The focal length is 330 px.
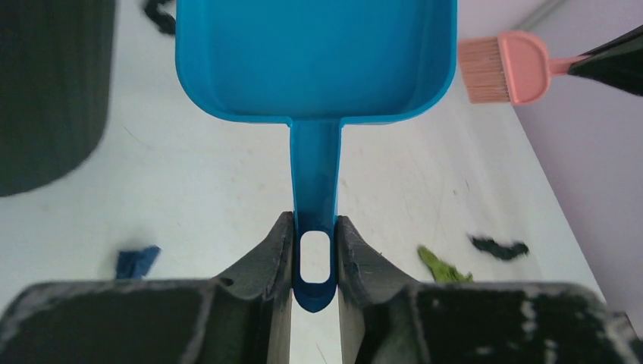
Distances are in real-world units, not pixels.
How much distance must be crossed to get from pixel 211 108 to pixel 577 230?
91.7cm

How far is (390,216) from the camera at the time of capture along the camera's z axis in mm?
482

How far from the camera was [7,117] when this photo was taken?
0.189 m

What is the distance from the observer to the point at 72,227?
0.945ft

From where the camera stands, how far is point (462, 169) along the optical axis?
620 mm

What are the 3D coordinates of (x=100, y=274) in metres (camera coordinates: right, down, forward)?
(-0.197, 0.080, 0.285)

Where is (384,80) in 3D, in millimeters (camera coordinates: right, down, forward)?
(27, -45, 144)

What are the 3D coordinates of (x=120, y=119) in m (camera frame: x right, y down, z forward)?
(-0.217, -0.069, 0.347)

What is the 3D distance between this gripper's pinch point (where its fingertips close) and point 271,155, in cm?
28.6

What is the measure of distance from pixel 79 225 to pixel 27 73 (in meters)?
0.167

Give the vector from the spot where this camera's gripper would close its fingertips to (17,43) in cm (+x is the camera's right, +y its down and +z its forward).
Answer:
(-14.1, -8.3, 0.2)

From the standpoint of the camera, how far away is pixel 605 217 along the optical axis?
721 millimetres

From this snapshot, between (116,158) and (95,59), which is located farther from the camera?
(116,158)

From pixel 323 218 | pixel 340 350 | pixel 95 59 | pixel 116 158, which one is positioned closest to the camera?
pixel 323 218

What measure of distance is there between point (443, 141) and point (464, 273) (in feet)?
0.827

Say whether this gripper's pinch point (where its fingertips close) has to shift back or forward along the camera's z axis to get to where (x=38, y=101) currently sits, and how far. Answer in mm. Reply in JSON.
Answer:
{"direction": "forward", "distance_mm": 47}

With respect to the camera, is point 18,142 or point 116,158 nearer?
point 18,142

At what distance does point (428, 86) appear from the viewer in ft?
0.467

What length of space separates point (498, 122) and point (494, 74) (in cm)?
36.2

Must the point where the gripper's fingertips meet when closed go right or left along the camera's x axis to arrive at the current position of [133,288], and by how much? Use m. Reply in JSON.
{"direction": "left", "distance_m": 0.018}

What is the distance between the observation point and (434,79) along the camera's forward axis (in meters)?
0.141

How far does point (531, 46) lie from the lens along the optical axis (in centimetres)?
40.5

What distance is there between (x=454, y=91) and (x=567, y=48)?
0.336m

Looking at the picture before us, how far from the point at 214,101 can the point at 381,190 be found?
38.3 cm

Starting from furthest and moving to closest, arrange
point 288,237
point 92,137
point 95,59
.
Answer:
point 92,137, point 95,59, point 288,237

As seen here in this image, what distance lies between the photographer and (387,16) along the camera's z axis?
142 millimetres

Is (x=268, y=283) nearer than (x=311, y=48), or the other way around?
(x=268, y=283)
